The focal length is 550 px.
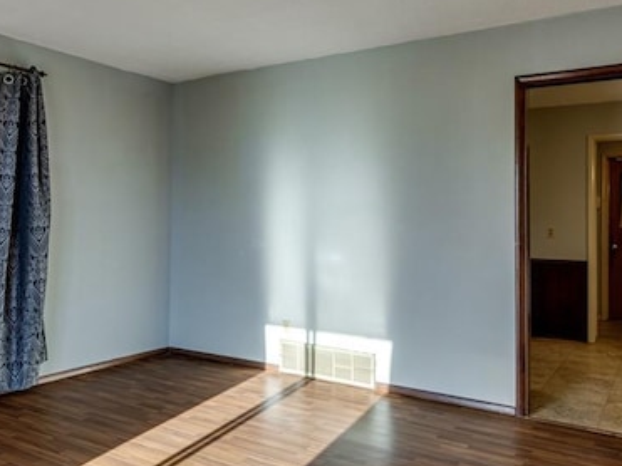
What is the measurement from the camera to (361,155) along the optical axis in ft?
13.5

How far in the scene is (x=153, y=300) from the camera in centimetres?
515

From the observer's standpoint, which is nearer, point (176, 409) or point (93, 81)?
point (176, 409)

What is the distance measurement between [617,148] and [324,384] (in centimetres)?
481

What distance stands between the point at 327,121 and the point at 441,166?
1.02 m

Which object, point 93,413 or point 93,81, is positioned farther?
point 93,81

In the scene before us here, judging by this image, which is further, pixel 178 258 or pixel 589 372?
pixel 178 258

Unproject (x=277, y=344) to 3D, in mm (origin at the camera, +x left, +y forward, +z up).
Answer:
(263, 4567, -920)

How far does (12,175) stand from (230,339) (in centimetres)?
210

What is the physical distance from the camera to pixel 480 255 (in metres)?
3.58

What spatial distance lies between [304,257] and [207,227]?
109 cm

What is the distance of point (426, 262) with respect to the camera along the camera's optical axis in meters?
3.81

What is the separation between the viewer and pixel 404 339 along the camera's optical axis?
390 centimetres

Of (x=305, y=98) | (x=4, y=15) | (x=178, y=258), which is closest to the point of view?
(x=4, y=15)

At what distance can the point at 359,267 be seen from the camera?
4124 mm

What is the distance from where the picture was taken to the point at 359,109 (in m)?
4.10

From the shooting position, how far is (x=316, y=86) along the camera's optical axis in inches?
170

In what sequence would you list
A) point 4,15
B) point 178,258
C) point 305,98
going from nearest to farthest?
point 4,15
point 305,98
point 178,258

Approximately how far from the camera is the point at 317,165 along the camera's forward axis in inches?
170

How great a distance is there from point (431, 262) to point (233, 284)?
6.11 feet

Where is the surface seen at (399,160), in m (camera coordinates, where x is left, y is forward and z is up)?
(-0.65, 3.91, 0.52)

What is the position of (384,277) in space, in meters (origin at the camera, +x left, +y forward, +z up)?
(-0.55, 4.00, -0.33)

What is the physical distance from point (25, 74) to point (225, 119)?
152 cm
